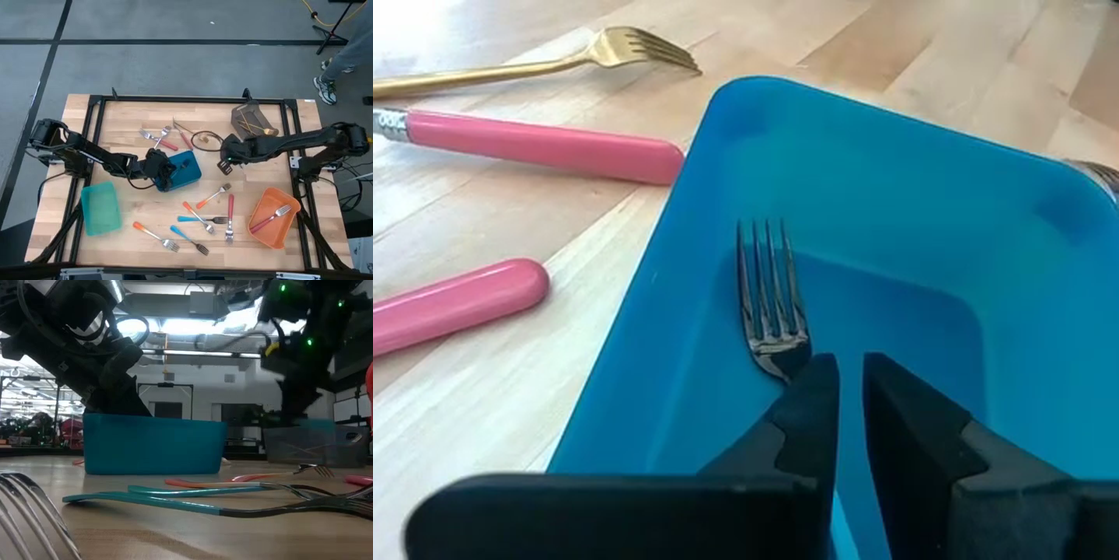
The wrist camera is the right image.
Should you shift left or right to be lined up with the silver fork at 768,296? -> left
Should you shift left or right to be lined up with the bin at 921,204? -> right
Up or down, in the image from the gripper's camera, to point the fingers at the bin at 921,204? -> up
